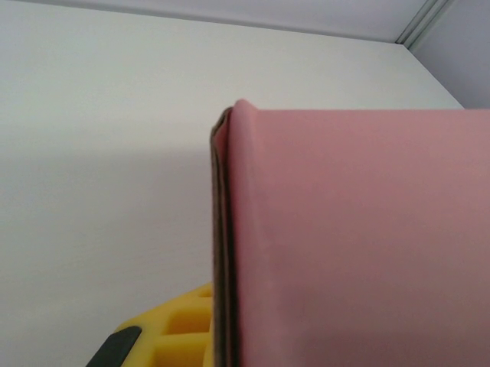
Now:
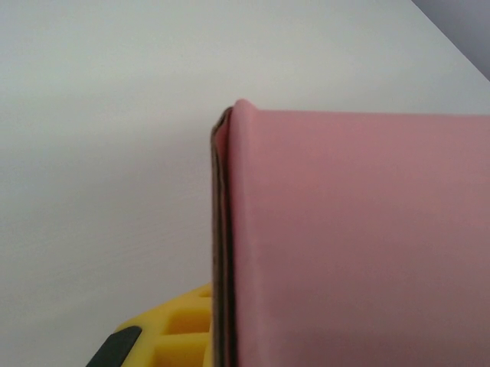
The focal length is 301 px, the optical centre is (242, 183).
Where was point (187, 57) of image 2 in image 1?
[226, 99]
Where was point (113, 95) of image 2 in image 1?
[162, 126]
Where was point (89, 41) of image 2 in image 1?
[144, 79]
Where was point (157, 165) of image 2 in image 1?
[196, 190]
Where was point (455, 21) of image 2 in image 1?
[465, 87]
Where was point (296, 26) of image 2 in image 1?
[322, 80]
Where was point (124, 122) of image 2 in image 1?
[169, 149]
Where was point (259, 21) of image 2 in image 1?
[290, 73]
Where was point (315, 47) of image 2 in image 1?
[338, 99]
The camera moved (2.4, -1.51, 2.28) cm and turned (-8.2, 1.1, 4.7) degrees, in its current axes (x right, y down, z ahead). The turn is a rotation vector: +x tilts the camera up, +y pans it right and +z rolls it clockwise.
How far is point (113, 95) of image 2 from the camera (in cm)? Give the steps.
Same point in image 1: (162, 126)
Lens distortion: small
Corrected for the turn = (162, 126) rotated by (8.2, -1.1, -4.7) degrees = (146, 87)
Parallax in x = 146 - 113 = 33 px
Pixels from centre = 146 - 242 = -96 px
Depth = (focal length × move right - pixels from centre × move ahead) / parallax = (301 × 2.4 - (-96) × 2.28) / 33 = (722.4 - (-218.88)) / 33 = 941.28 / 33 = 28.5 cm
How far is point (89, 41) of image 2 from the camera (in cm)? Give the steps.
Same point in image 1: (144, 79)
Lens distortion: small
Corrected for the turn = (144, 79) rotated by (8.2, -1.1, -4.7) degrees = (121, 36)
Parallax in x = 121 - 89 = 32 px
Pixels from centre = 121 - 242 = -121 px
Depth = (focal length × move right - pixels from centre × move ahead) / parallax = (301 × 2.4 - (-121) × 2.28) / 32 = (722.4 - (-275.88)) / 32 = 998.28 / 32 = 31.2 cm
